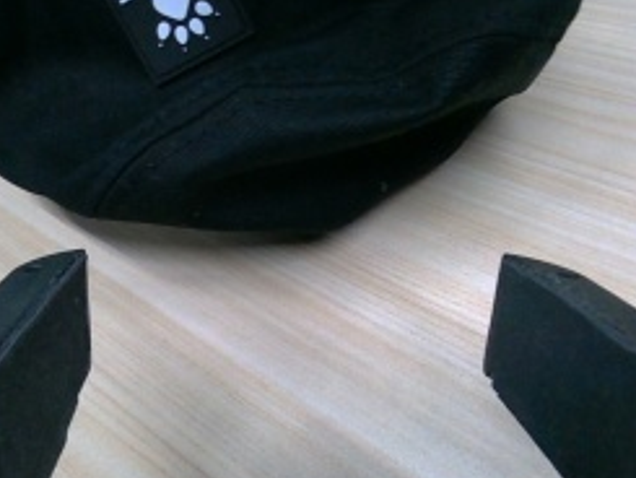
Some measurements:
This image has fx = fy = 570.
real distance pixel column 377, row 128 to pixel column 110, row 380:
95 mm
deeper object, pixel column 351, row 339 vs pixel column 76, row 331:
pixel column 351, row 339
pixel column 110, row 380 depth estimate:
142 mm
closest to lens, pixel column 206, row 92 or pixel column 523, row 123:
pixel column 206, row 92
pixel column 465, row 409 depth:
140 mm
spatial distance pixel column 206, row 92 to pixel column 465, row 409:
102 mm
